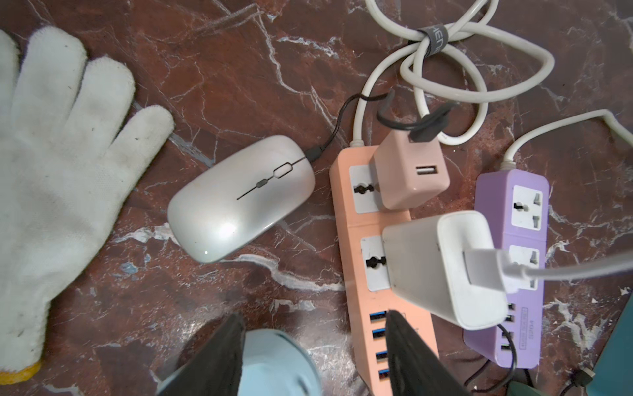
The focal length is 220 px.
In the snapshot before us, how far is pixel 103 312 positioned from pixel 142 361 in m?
0.043

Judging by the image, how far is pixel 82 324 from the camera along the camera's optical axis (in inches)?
6.03

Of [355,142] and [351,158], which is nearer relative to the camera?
[351,158]

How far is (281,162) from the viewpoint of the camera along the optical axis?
0.537 ft

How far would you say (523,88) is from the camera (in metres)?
0.167

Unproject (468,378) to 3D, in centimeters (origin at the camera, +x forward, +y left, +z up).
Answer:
(21.0, -14.6, -16.1)

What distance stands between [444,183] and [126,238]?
214 mm

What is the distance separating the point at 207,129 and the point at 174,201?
0.200ft

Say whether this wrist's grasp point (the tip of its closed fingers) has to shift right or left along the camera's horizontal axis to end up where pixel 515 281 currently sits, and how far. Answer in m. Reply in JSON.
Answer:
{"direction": "right", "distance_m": 0.072}

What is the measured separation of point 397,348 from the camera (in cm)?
8.2

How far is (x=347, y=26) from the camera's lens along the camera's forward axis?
0.208 meters

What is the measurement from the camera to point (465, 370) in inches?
8.34

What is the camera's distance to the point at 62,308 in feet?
0.497

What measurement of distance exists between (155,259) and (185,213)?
0.161 feet

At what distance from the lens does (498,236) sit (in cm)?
19.6

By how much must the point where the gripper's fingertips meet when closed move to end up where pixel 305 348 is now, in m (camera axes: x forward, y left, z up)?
(0.087, 0.008, -0.066)

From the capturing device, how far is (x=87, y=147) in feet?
0.508

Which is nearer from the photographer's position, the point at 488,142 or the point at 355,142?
the point at 355,142

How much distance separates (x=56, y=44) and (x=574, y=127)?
19.44 inches

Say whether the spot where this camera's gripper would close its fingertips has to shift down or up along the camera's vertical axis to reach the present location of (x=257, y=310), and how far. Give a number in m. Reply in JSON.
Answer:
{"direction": "down", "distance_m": 0.034}

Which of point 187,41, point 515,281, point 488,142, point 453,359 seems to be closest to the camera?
point 515,281

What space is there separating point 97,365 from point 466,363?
304mm

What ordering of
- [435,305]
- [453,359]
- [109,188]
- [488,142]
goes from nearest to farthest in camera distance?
[435,305], [109,188], [453,359], [488,142]

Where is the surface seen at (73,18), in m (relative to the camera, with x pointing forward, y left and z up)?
(0.163, 0.177, 0.122)

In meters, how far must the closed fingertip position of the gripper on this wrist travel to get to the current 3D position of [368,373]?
0.080

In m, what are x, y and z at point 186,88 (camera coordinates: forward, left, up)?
(0.176, 0.101, 0.080)
